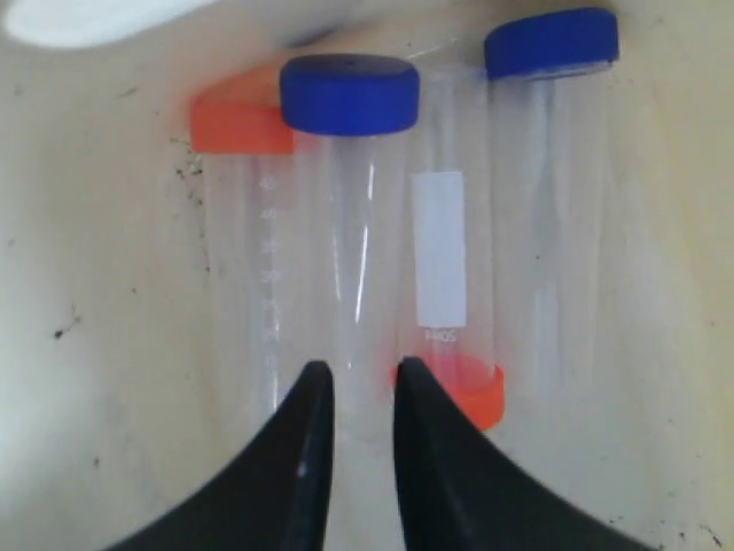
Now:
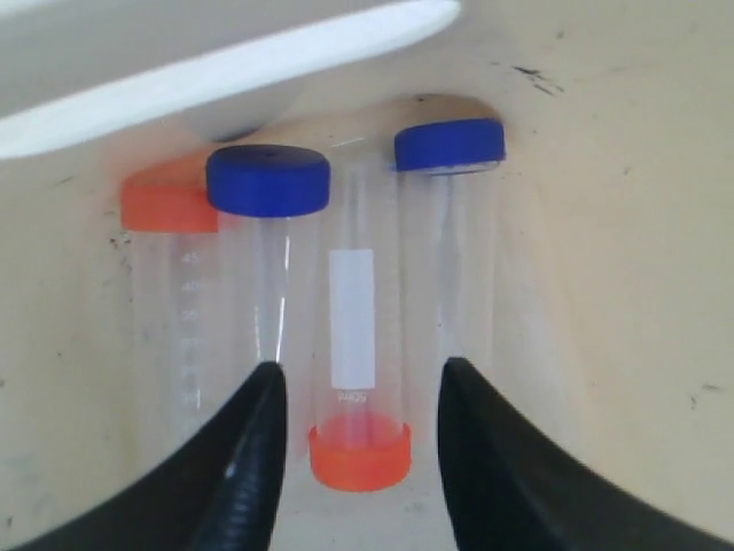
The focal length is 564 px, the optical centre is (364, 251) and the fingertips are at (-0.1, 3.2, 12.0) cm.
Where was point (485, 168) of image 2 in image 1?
[594, 69]
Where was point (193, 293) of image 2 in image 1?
[271, 222]
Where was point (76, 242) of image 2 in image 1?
[146, 167]
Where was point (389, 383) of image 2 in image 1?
[480, 321]
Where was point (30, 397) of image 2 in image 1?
[108, 335]
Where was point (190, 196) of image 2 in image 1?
[264, 113]
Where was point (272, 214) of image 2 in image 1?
[354, 132]
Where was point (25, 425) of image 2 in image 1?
[106, 364]
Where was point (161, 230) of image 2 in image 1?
[234, 151]
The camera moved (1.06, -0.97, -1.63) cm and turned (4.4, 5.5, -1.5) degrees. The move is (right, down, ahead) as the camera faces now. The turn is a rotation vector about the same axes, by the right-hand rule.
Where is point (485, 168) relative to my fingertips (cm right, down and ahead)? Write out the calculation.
In image 1: (594, 69)
Lens distortion: small
Corrected for the turn = (594, 69) rotated by (-4.4, -5.5, 1.5) degrees = (533, 126)
Disparity in x = 533 - 485 = 48 px
Pixels from centre = 533 - 364 = 169 px
Depth = (focal length * move right - pixels from centre * move ahead) / disparity = (564 * 1.06 - 169 * (-1.63)) / 48 = (597.84 - (-275.47)) / 48 = 873.31 / 48 = 18.2 cm
Right of the camera = (x - centre x) * depth / focal length = (485 - 364) * 18.2 / 564 = 3.9 cm
Down from the camera = (y - centre y) * depth / focal length = (168 - 251) * 18.2 / 564 = -2.7 cm
From the fingertips = (right, down, depth) - fingertips = (3.9, -2.7, 18.2) - (-0.1, 3.2, 12.0) = (4.0, -5.9, 6.2) cm
Would closing now pinch that exact spot? no
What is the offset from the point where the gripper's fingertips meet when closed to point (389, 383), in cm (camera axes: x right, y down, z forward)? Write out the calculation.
In image 1: (480, 321)
Lens distortion: small
Corrected for the turn = (480, 321) rotated by (-4.4, -5.5, 1.5) degrees = (423, 366)
Disparity in x = 423 - 389 = 34 px
Pixels from centre = 423 - 364 = 59 px
Depth = (focal length * move right - pixels from centre * move ahead) / disparity = (564 * 1.06 - 59 * (-1.63)) / 34 = (597.84 - (-96.17)) / 34 = 694.01 / 34 = 20.4 cm
Right of the camera = (x - centre x) * depth / focal length = (389 - 364) * 20.4 / 564 = 0.9 cm
Down from the camera = (y - centre y) * depth / focal length = (383 - 251) * 20.4 / 564 = 4.8 cm
From the fingertips = (right, down, depth) - fingertips = (0.9, 4.8, 20.4) - (-0.1, 3.2, 12.0) = (1.0, 1.6, 8.4) cm
Would closing now pinch that exact spot? no
